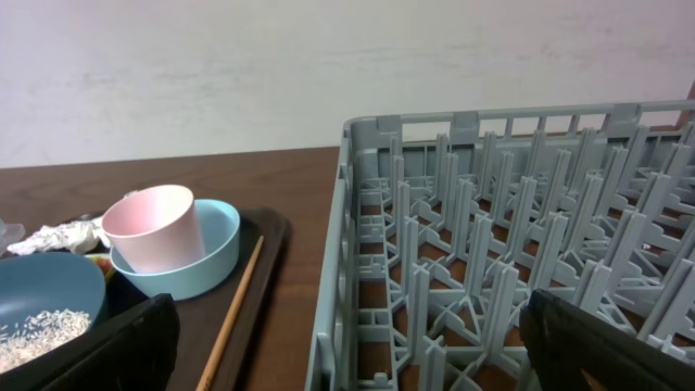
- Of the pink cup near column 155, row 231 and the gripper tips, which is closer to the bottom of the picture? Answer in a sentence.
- The gripper tips are nearer the bottom of the picture than the pink cup near column 155, row 231.
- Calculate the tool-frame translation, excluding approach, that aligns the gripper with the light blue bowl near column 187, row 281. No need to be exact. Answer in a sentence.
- The in-plane displacement from the gripper axis to the light blue bowl near column 187, row 281 amounts to 0.14 m left and 0.13 m down.
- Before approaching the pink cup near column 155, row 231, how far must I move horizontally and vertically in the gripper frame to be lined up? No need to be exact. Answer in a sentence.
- The sideways and vertical offset from the gripper's axis to the pink cup near column 155, row 231 is 0.15 m left and 0.07 m down.
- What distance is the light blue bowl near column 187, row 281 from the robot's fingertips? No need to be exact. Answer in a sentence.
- It's 0.26 m.
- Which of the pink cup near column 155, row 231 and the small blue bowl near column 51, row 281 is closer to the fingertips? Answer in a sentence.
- Closest is the pink cup.
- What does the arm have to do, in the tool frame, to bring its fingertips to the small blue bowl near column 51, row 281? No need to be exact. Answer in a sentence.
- In the gripper's frame, the offset from the fingertips to the small blue bowl near column 51, row 281 is 0.27 m left, 0.13 m down and 0.18 m forward.
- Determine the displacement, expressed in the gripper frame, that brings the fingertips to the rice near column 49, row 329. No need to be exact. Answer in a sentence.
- The rice near column 49, row 329 is 0.26 m left, 0.16 m down and 0.15 m forward.
